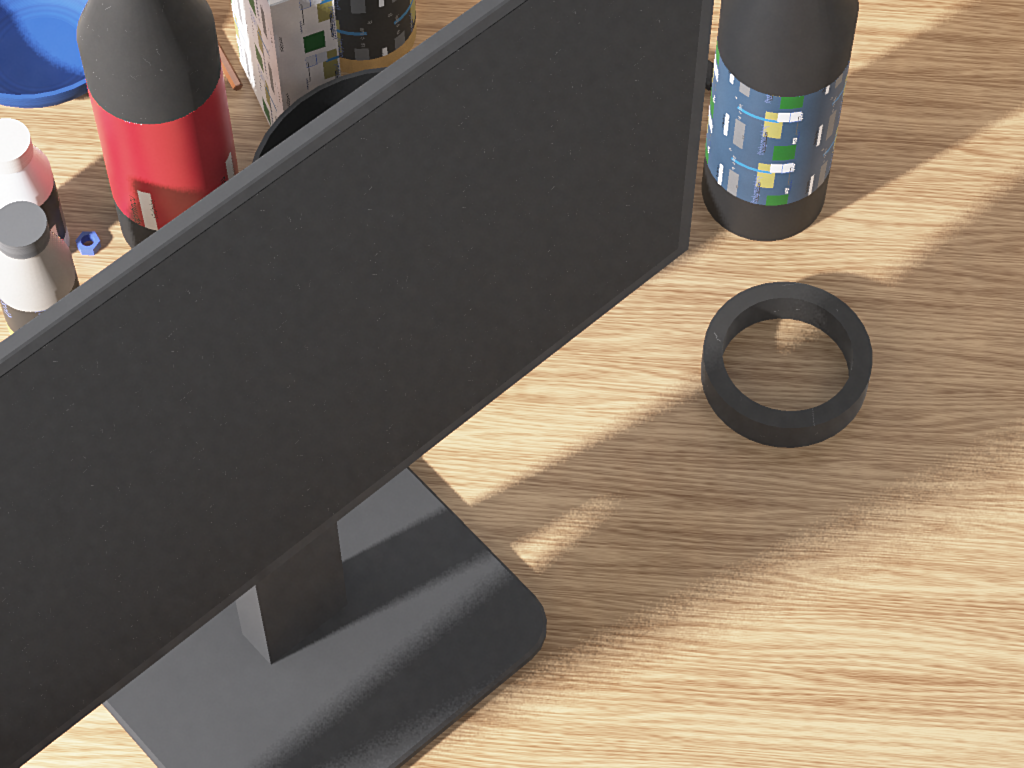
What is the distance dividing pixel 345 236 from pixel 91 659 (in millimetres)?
262

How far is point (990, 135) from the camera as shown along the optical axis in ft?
5.52

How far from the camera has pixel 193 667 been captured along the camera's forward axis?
1497mm

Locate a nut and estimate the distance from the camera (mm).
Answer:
(85, 238), 1642 mm

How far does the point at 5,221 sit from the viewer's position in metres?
1.49

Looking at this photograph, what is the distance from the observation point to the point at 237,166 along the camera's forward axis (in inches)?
63.63

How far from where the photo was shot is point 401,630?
1.51 metres

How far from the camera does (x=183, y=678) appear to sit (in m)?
1.49

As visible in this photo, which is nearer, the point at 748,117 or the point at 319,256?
the point at 319,256

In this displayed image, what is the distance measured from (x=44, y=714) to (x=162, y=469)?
166 millimetres

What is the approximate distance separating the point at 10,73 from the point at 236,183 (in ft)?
2.11

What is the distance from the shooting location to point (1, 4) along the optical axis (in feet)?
5.64

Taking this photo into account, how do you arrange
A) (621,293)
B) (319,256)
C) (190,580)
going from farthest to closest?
(621,293) → (190,580) → (319,256)

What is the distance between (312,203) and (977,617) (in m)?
0.55

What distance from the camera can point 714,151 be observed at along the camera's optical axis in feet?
5.25

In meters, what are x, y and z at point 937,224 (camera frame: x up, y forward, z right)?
(0.097, 1.650, 0.258)

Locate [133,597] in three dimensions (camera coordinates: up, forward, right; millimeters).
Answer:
(-101, 1291, -180)
